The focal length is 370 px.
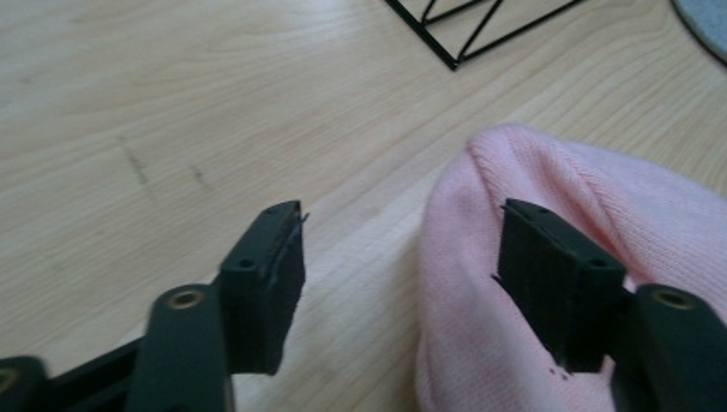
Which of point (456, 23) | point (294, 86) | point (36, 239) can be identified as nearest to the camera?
point (36, 239)

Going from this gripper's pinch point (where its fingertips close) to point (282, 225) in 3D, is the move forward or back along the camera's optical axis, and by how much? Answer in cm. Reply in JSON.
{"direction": "back", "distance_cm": 2.3}

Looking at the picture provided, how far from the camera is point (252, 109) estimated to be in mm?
183

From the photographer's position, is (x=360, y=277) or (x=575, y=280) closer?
(x=575, y=280)

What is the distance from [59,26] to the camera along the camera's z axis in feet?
0.630

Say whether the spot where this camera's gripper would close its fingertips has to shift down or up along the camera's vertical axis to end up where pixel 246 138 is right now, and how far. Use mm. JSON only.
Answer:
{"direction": "up", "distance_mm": 40}

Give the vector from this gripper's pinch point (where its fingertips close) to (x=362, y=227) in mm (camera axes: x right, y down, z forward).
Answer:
(-10, 2, 50)

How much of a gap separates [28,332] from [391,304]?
0.444ft

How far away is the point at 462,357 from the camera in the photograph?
9.7 centimetres

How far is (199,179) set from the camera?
166mm

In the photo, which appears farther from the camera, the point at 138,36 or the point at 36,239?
the point at 138,36

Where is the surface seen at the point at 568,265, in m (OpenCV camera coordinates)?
(0.038, 0.011, 0.069)

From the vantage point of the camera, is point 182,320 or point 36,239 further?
point 36,239

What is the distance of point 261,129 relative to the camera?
0.587ft

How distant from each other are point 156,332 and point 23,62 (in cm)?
20.1

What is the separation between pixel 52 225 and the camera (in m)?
0.151

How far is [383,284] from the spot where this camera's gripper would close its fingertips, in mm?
48

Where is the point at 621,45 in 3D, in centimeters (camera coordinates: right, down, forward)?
(15.8, -9.8, 22.6)

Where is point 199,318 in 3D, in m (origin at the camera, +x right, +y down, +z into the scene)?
(-0.028, 0.019, 0.064)

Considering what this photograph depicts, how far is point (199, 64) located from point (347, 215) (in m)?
0.112

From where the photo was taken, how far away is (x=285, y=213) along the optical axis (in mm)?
96

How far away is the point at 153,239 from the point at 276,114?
0.080 meters

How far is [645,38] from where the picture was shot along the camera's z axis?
0.756 ft

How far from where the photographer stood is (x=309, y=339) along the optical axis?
0.144 metres

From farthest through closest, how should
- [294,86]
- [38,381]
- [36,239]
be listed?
1. [294,86]
2. [36,239]
3. [38,381]

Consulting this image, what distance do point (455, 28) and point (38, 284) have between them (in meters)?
0.236

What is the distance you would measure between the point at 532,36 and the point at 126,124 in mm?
227
